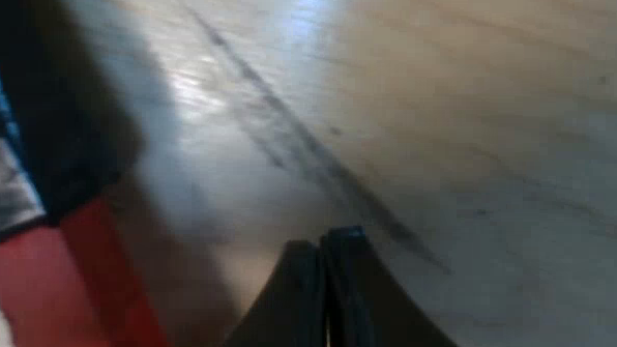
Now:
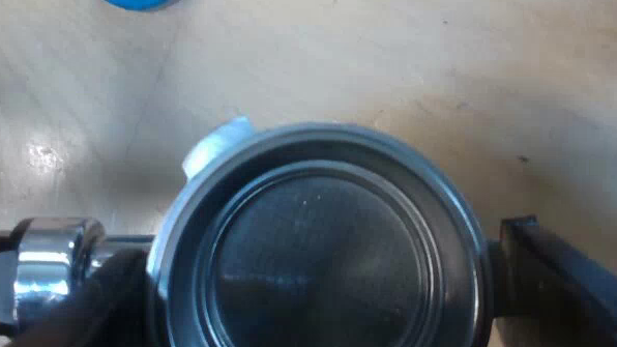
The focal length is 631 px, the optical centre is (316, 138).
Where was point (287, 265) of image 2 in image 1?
out of view
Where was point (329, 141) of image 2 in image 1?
moved
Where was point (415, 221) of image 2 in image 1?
out of view
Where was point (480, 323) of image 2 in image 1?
moved
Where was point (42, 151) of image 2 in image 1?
out of view
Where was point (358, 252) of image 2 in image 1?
out of view
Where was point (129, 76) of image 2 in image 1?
out of view
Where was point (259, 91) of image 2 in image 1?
out of view
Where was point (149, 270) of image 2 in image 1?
out of view
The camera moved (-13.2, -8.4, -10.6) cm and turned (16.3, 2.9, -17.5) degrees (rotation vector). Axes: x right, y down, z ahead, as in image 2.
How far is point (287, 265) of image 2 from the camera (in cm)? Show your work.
In image 1: out of view, so can't triangulate
Depth by eye: about 11.8 cm
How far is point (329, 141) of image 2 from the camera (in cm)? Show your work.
In image 1: it moved, so can't triangulate
Depth by eye: about 11.3 cm
